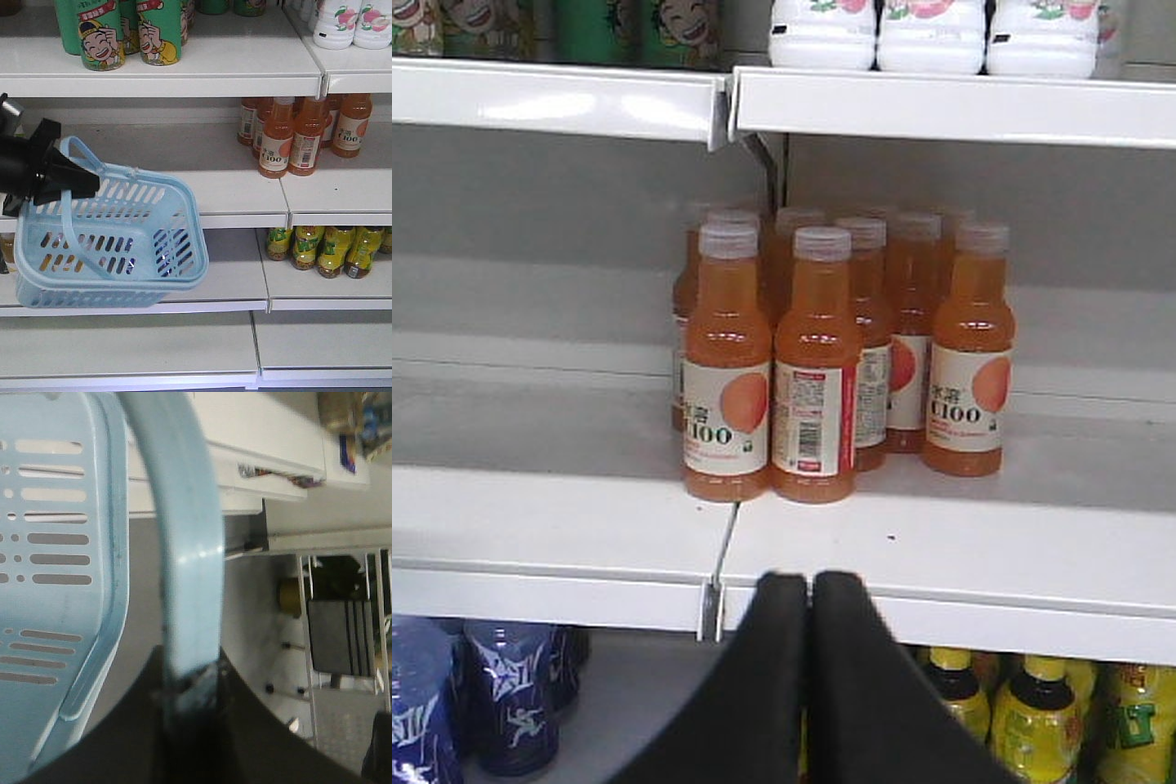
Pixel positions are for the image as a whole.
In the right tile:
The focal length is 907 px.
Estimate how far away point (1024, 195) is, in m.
0.812
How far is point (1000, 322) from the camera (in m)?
0.694
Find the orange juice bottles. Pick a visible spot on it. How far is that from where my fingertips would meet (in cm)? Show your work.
Where the fingertips would meet: pixel (809, 638), depth ~ 12.0 cm
Orange juice bottles: pixel (824, 360), depth ~ 63.2 cm
Forward = object depth - fingertip depth = 63.2 - 12.0 = 51.2 cm
Right of the fingertips ~ 1.1 cm
Down from the fingertips ~ -6.6 cm
Straight-line distance = sqrt(forward**2 + right**2 + down**2) = sqrt(51.2**2 + 1.1**2 + (-6.6)**2) = 51.6 cm
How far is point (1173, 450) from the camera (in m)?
0.794
